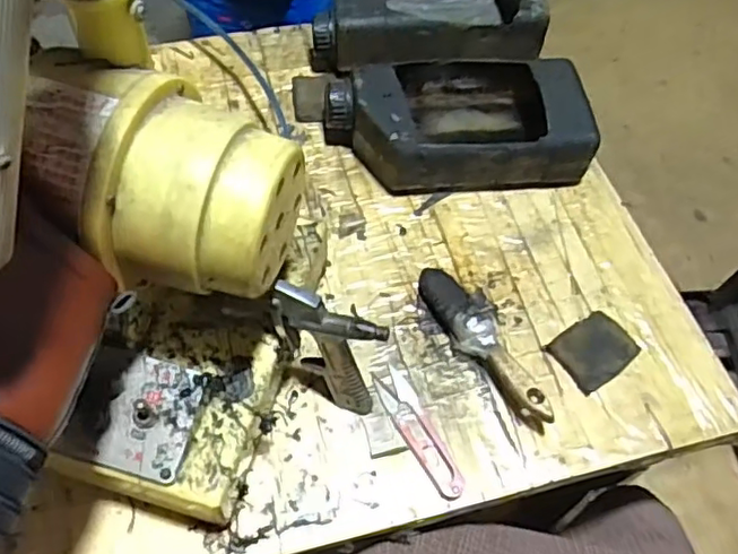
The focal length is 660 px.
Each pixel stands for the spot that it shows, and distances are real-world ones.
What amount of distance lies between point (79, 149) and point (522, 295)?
35.5 cm

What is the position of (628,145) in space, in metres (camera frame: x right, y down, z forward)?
(0.546, -0.277, 1.387)

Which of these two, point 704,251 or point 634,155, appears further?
point 634,155

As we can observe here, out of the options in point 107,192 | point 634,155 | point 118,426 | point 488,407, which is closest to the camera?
point 107,192

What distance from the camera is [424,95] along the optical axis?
2.060 feet

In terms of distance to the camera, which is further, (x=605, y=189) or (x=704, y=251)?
(x=704, y=251)

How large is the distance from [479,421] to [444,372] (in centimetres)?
4.4

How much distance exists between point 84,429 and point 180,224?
6.00 inches

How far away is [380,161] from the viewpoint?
1.851 feet

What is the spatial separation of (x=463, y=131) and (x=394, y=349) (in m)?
0.228

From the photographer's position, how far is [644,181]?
131.4 centimetres

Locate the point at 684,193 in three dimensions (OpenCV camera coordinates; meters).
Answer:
(0.621, -0.164, 1.307)

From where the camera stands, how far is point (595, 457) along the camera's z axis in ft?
1.533

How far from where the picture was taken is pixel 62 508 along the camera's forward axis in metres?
0.433

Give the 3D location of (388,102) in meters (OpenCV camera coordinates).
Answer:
(0.016, -0.148, 0.555)

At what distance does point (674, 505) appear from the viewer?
39.35 inches

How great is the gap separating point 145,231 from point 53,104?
7.6cm

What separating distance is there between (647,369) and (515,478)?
0.457 feet

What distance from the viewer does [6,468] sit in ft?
0.884

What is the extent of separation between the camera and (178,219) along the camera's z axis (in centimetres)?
32.1

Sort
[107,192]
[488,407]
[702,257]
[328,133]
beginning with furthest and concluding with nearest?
[702,257] → [328,133] → [488,407] → [107,192]

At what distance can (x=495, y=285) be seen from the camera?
1.779 ft

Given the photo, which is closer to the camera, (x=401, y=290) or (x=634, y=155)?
(x=401, y=290)
